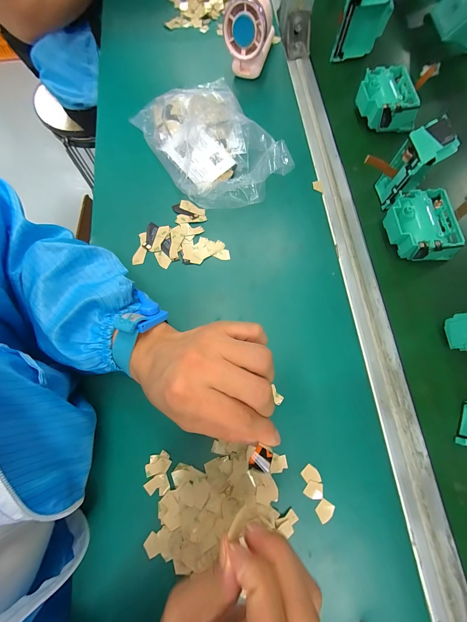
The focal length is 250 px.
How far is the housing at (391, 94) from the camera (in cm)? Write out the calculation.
Edges: (391, 65), (391, 132)
Physical span ≈ 9.5 cm
Apparent span = 132 - 65 = 67 px
Distance = focal length · physical span / apparent span = 250 · 9.5 / 67 = 35.4 cm
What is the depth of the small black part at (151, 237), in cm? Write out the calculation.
Edges: (155, 224), (147, 249)
Physical span ≈ 3.2 cm
Apparent span = √((155 - 147)² + (249 - 224)²) = 26 px
Distance = focal length · physical span / apparent span = 250 · 3.2 / 26 = 30.8 cm
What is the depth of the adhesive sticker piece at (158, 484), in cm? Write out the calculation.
Edges: (143, 486), (170, 486)
Physical span ≈ 2.5 cm
Apparent span = 170 - 143 = 27 px
Distance = focal length · physical span / apparent span = 250 · 2.5 / 27 = 23.1 cm
